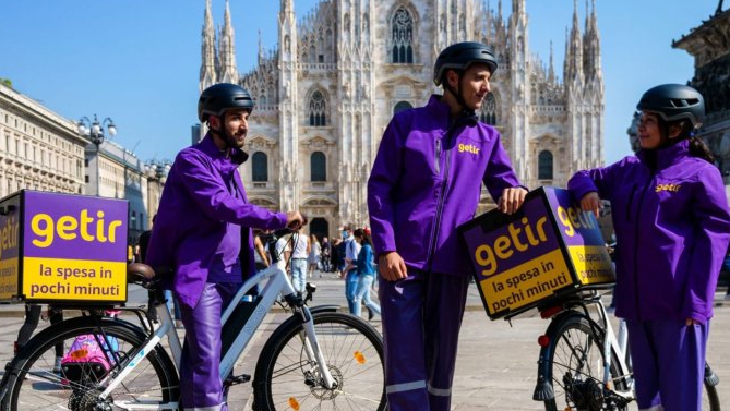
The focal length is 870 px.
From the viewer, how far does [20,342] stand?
19.5ft

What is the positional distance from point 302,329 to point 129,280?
2.50 feet

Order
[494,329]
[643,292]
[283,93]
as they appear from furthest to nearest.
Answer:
[283,93] > [494,329] > [643,292]

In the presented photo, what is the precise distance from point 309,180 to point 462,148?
43.2 metres

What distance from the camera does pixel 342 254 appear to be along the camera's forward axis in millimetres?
26044

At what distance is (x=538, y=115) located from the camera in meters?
46.1

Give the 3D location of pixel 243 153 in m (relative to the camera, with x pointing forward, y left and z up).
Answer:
(3.81, 0.53, 0.23)

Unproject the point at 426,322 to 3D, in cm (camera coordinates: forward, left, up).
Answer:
(323, -23, -44)

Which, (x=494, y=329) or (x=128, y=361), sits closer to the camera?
(x=128, y=361)

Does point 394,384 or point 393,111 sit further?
point 393,111

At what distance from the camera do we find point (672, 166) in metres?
3.12

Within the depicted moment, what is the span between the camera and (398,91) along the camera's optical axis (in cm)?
4632

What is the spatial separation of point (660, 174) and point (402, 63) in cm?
4386

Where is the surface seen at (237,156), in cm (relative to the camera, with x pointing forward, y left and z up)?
(378, 56, 21)

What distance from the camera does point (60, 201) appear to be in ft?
11.9

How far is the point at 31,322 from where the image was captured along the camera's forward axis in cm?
590

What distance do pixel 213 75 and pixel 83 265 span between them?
43756 mm

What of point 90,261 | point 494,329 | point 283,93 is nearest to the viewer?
point 90,261

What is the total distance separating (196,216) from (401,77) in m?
43.2

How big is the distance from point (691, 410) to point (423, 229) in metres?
1.12

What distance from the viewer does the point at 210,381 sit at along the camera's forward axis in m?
3.42

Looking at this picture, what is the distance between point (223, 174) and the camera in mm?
3670

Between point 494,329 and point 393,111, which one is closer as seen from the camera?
point 494,329
